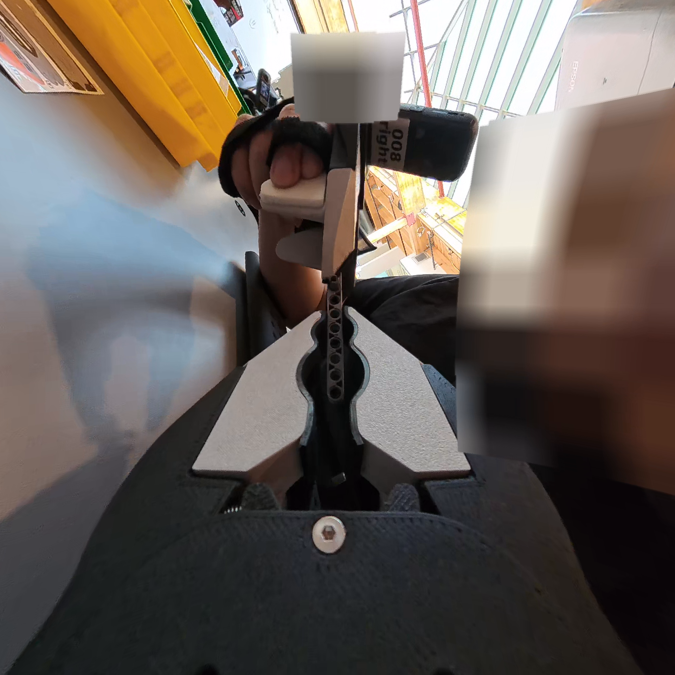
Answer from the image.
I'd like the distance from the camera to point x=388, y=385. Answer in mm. Measured from the camera, point x=388, y=385 is 87 millimeters away.
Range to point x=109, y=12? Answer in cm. Seen from the camera, point x=109, y=12 lies at a depth of 28.1 centimeters.
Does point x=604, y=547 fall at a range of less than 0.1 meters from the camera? nope
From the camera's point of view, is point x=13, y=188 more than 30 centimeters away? nope
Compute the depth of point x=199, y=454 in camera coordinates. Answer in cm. The depth of point x=199, y=454 is 6.8 centimeters.
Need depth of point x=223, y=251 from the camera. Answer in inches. The estimated depth of point x=223, y=251 from the camera is 15.4 inches.
